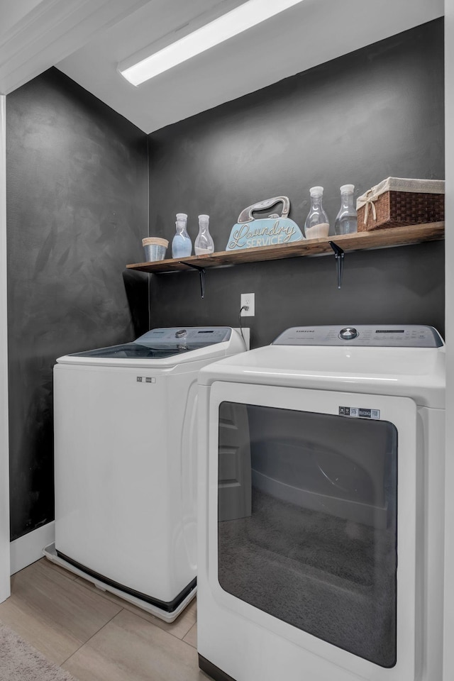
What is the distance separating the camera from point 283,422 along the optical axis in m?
0.96

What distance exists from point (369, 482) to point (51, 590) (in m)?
1.44

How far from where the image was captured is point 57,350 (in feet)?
5.77

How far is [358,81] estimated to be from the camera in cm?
168

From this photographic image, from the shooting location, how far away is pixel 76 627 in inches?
49.3

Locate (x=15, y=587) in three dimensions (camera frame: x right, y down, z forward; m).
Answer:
(-0.91, 1.06, 1.45)

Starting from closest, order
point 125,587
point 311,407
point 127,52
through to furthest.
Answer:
point 311,407 < point 125,587 < point 127,52

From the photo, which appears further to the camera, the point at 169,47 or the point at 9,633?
the point at 169,47

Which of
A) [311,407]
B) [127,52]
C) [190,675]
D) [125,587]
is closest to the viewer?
[311,407]

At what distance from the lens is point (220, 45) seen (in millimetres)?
1666

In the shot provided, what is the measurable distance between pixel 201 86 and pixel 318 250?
4.01 ft

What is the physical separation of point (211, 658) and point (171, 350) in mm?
1109

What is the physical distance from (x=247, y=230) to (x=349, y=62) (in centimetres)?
96

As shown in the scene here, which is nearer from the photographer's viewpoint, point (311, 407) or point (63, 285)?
point (311, 407)

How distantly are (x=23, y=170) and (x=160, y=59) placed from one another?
0.88m

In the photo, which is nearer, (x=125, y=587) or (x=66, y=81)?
(x=125, y=587)

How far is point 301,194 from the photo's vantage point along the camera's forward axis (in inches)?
72.4

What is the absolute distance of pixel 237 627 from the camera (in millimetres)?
1002

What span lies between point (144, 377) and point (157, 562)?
2.33 feet

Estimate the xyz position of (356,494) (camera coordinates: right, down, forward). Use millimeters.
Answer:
(327, 390, 849)

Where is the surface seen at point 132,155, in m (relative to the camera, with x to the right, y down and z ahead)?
(-0.64, -1.25, 2.27)

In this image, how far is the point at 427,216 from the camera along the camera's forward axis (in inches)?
53.7

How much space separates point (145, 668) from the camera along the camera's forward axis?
111 centimetres
